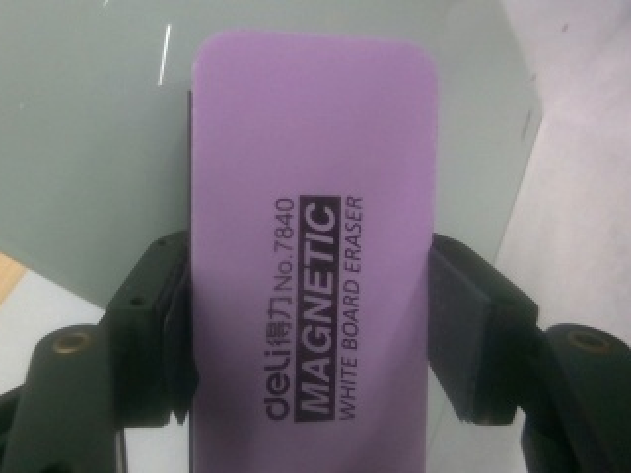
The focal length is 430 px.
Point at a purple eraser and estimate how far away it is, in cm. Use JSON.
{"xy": [316, 103], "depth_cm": 7.8}
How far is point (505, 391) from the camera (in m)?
0.070
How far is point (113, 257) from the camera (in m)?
0.112
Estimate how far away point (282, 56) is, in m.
0.076
